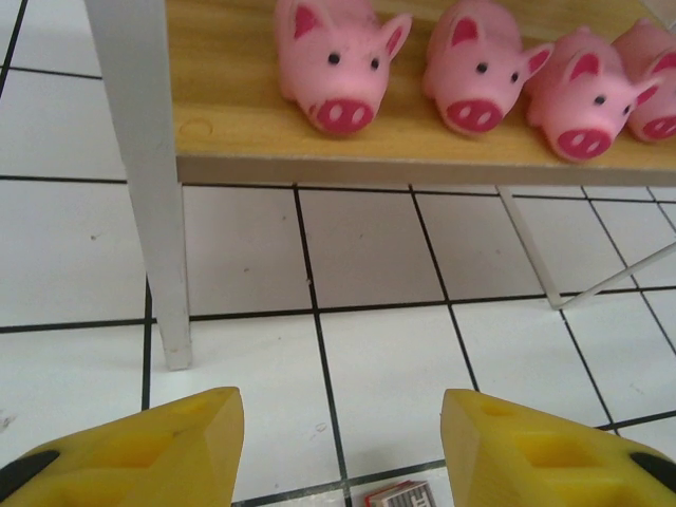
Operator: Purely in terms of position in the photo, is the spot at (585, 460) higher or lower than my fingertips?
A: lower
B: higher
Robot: A: lower
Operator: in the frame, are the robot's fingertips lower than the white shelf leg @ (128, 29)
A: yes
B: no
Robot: A: yes
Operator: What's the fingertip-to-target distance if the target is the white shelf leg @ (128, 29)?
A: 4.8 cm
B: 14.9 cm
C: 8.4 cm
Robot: C: 8.4 cm
